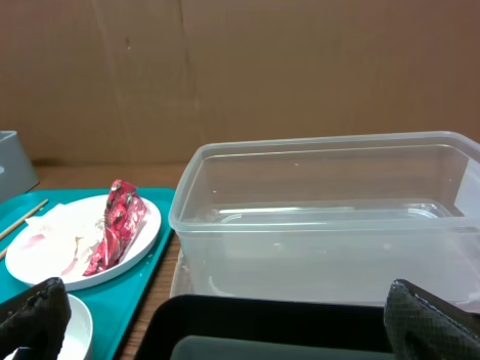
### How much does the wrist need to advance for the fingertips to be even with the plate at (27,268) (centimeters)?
23

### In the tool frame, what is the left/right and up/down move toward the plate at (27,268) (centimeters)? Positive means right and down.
[-23, 19]

